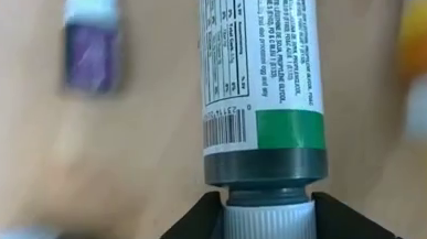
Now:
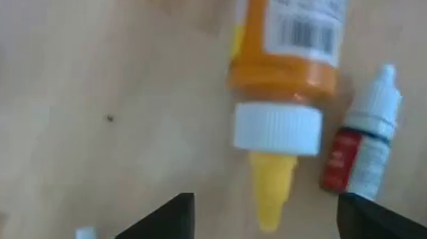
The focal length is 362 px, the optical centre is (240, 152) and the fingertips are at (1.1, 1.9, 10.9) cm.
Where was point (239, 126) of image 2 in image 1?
[418, 107]
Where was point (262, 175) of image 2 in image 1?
out of view
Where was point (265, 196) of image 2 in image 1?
out of view
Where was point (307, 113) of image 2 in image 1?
out of view
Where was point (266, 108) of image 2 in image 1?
out of view
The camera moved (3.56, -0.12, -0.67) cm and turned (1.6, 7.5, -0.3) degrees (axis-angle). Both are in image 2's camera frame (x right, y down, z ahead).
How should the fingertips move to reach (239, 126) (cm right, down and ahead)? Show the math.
In image 1: (418, 107)
Lens distortion: small
Corrected for the turn = (418, 107) rotated by (-1.6, -7.5, 0.3) degrees = (362, 120)
Parallax in x = 362 - 239 = 123 px
Pixels from centre = 362 - 240 = 122 px
Depth = (focal length * move right - pixels from centre * move ahead) / parallax = (362 * 3.56 - 122 * (-0.67)) / 123 = (1288.72 - (-81.74)) / 123 = 1370.46 / 123 = 11.1 cm
Right of the camera = (x - centre x) * depth / focal length = (239 - 240) * 11.1 / 362 = 0.0 cm
Down from the camera = (y - centre y) * depth / focal length = (126 - 152) * 11.1 / 362 = -0.8 cm
From the fingertips = (right, down, depth) - fingertips = (0.0, -0.8, 11.1) - (1.1, 1.9, 10.9) = (-1.1, -2.7, 0.2) cm
Is that point where the fingertips would close? no
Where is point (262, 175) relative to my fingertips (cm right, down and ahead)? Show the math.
In image 1: out of view, so can't triangulate
Estimated depth ~ 11.0 cm
Right of the camera = (x - centre x) * depth / focal length = (262 - 240) * 11.0 / 362 = 0.7 cm
Down from the camera = (y - centre y) * depth / focal length = (175 - 152) * 11.0 / 362 = 0.7 cm
From the fingertips = (right, down, depth) - fingertips = (0.7, 0.7, 11.0) - (1.1, 1.9, 10.9) = (-0.4, -1.2, 0.1) cm
Is that point where the fingertips would close? maybe
